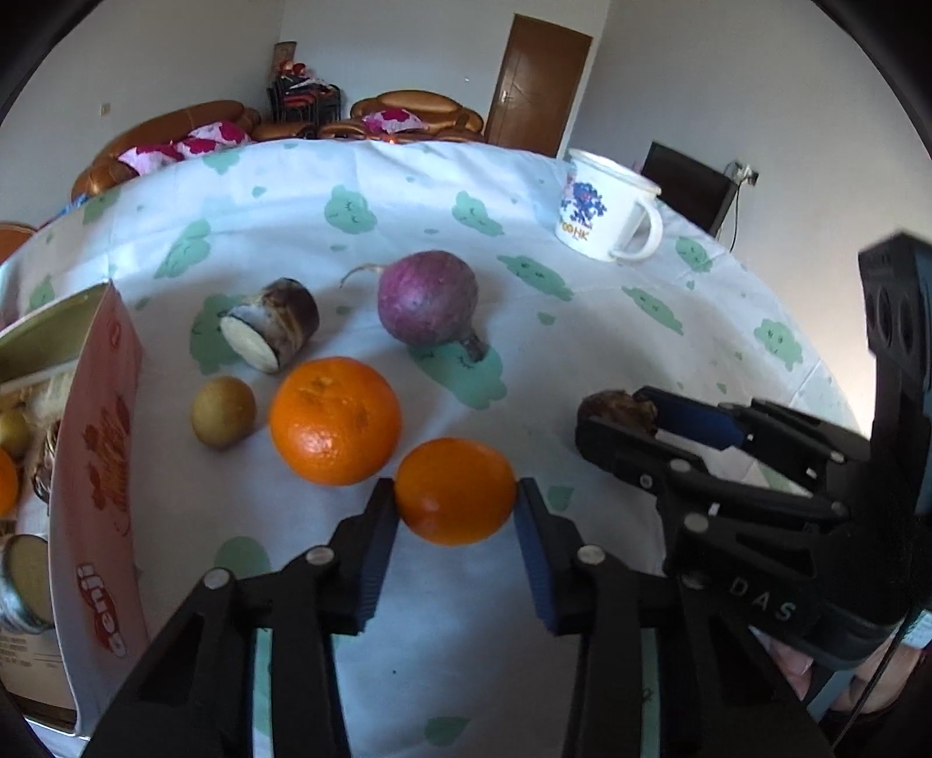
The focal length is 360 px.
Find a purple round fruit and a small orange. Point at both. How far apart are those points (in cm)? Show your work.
Purple round fruit: at (428, 305), depth: about 15.3 cm
Small orange: at (455, 491), depth: about 10.1 cm
Gap across the image: about 6.9 cm
Depth gap = 15.3 - 10.1 = 5.2 cm
Distance = sqrt(gap across the image^2 + depth gap^2) = sqrt(6.9^2 + 5.2^2) = 8.6 cm
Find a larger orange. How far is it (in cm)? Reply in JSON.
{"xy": [335, 421], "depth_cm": 10.6}
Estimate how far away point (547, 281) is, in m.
0.255
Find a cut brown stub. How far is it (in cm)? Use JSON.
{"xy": [273, 332], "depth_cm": 13.2}
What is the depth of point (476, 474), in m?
0.105
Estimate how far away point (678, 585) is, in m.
0.062
